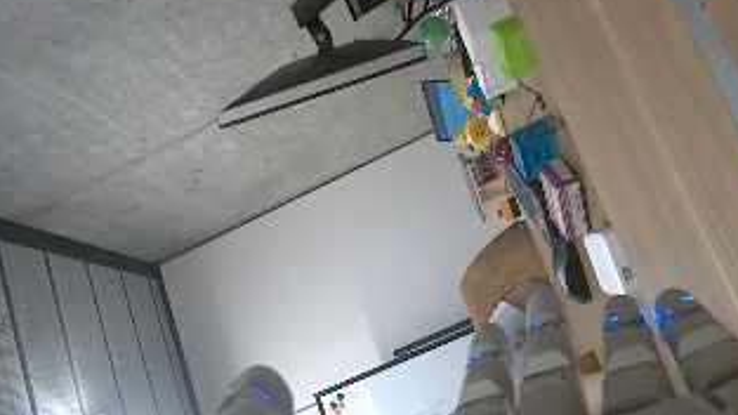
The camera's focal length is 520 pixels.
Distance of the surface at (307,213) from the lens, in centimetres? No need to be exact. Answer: about 242 cm
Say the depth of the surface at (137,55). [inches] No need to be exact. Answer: about 58 in
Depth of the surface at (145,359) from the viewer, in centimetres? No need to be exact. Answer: about 217 cm
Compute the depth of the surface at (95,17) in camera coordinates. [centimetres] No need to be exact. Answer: about 134 cm
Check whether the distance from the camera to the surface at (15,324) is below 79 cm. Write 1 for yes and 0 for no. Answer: 0
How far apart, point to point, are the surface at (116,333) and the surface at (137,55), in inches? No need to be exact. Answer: about 43 in
